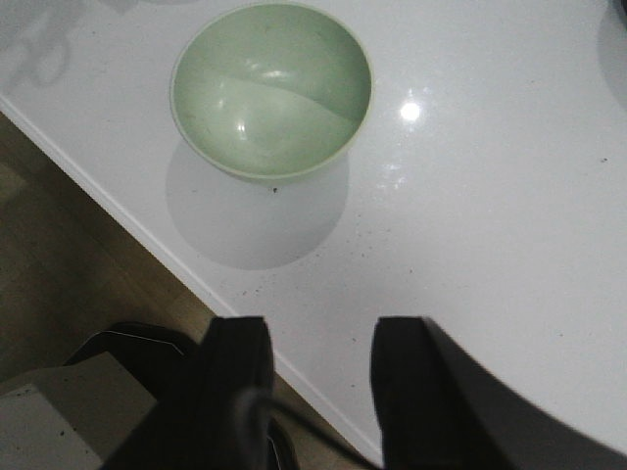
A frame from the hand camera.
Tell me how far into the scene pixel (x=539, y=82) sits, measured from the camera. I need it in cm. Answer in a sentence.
From the viewpoint of this photo, pixel (x=539, y=82) is 38.7 cm away.
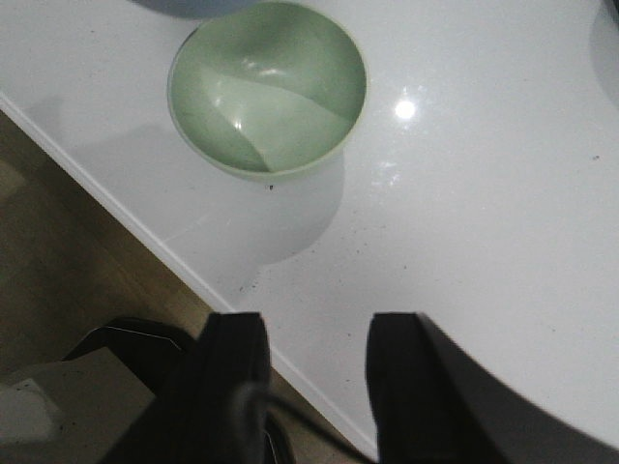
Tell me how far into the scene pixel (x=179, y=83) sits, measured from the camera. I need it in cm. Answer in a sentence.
From the viewpoint of this photo, pixel (x=179, y=83) is 31.7 cm away.
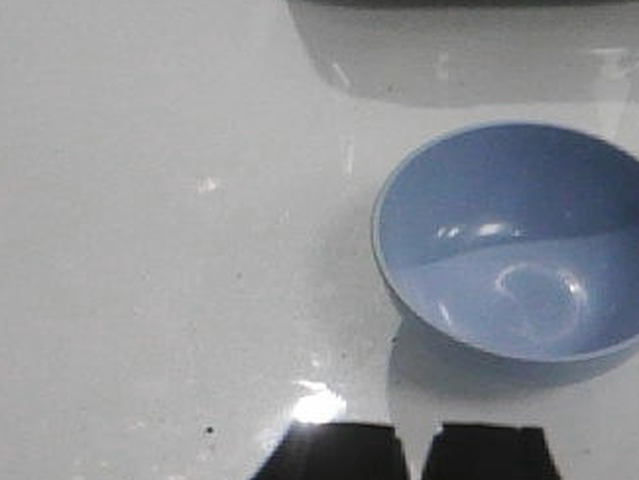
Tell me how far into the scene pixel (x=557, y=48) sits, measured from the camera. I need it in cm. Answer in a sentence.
From the viewpoint of this photo, pixel (x=557, y=48) is 56.9 cm away.
